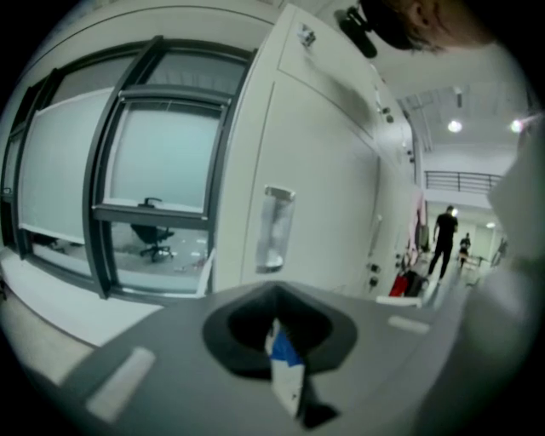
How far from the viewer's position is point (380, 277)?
38.4 centimetres

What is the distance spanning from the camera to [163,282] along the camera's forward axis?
715mm

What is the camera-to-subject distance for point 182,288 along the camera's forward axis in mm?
777

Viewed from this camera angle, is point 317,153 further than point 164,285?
No

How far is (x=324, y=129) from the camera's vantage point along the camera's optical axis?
0.553 ft

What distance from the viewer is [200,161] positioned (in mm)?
715

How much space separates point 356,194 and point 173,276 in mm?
1153

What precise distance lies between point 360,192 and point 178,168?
919 millimetres

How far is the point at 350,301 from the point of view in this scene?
5.8 cm

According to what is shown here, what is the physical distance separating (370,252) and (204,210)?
2.706 feet

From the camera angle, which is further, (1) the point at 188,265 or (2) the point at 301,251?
(1) the point at 188,265

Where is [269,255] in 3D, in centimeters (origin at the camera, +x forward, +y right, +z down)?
(15.8, -0.5, 4.8)

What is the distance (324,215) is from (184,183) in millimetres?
840

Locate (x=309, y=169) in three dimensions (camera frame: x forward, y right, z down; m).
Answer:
(0.165, 0.049, -0.066)

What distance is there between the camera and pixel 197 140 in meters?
0.68

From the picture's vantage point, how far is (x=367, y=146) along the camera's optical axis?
22.6 cm

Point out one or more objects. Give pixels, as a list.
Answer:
- person (443, 239)
- small clear label holder (274, 229)
- large dark-framed window (154, 146)

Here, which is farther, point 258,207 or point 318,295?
point 258,207
